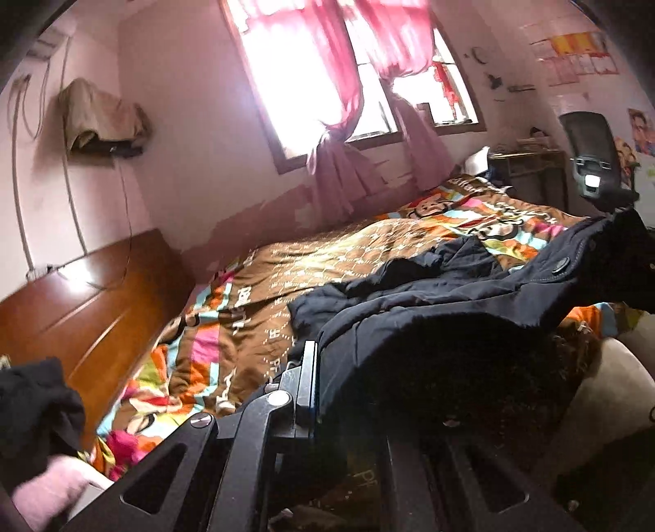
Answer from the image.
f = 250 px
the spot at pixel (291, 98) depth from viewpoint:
4.3 feet
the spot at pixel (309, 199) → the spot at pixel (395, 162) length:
2.2 feet
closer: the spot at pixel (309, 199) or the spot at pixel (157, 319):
the spot at pixel (157, 319)
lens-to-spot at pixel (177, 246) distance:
5.0 feet
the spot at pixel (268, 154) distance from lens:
4.7 feet
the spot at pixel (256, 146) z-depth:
4.6 feet
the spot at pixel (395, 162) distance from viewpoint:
5.1 feet
